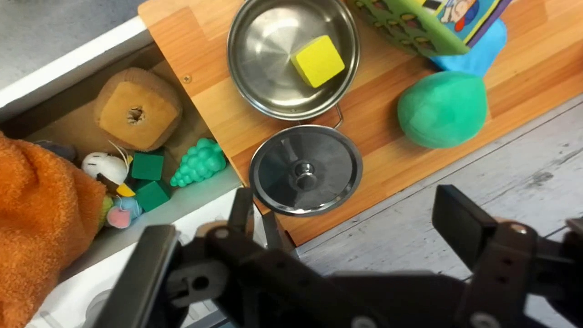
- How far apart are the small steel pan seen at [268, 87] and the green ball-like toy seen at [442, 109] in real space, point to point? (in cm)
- roughly 13.5 centimetres
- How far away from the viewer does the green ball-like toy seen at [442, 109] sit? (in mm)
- roughly 250 millimetres
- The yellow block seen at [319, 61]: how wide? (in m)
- roughly 0.032 metres
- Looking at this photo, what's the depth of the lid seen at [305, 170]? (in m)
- roughly 0.293 metres
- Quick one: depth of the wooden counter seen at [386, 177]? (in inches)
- roughly 12.5 inches
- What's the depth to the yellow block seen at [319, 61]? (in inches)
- roughly 9.9 inches
